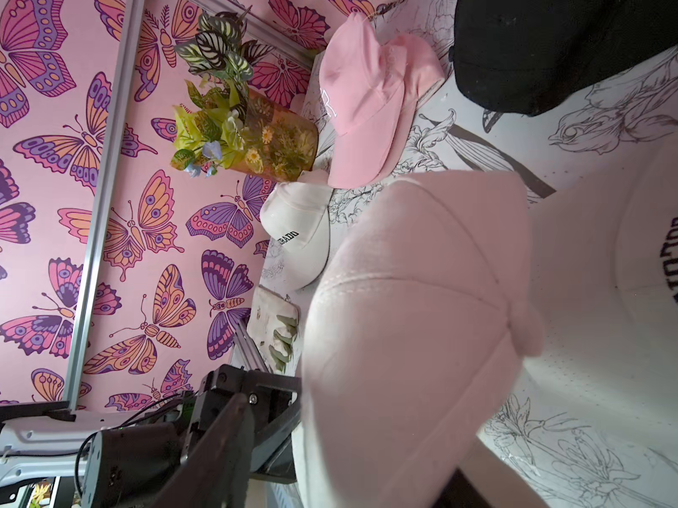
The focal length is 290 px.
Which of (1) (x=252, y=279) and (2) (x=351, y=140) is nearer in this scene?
(2) (x=351, y=140)

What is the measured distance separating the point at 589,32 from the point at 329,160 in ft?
1.330

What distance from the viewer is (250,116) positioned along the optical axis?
53.5 cm

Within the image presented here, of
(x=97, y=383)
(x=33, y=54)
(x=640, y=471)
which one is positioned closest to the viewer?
(x=640, y=471)

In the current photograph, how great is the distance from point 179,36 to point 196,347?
751 mm

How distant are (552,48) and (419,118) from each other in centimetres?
17.7

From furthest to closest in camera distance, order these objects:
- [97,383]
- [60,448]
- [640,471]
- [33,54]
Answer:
[97,383] > [33,54] > [60,448] > [640,471]

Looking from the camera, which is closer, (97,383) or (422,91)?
(422,91)

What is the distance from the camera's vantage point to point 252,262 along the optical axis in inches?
33.15

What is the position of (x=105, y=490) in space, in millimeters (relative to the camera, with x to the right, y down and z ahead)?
(-178, 168, 206)

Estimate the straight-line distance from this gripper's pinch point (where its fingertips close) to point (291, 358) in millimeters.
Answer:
511

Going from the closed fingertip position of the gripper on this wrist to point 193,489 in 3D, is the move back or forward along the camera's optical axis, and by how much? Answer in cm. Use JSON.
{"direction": "back", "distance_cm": 3.7}

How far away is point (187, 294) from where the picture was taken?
0.766 meters

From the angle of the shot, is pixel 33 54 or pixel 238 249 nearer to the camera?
pixel 33 54

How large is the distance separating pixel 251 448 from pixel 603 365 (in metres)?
0.251

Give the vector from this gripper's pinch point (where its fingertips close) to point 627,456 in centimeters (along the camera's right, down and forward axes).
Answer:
(19.5, 7.5, 11.0)

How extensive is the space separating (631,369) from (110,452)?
1.255ft

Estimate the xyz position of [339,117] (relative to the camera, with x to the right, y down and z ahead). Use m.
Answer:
(-0.001, -0.185, 0.413)

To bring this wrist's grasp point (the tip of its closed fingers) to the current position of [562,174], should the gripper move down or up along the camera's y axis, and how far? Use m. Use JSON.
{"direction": "up", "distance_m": 0.112}

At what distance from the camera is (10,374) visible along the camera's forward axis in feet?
1.980

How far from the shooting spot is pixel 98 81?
1.830 ft

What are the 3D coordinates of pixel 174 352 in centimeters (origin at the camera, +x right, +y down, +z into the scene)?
(-47.7, 26.4, 79.2)

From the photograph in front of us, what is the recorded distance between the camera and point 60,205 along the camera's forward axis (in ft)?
1.888

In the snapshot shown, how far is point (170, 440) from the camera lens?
9.49 inches

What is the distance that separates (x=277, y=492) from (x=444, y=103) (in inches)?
26.32

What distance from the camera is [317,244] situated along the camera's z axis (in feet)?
1.848

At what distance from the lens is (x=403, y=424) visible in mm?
68
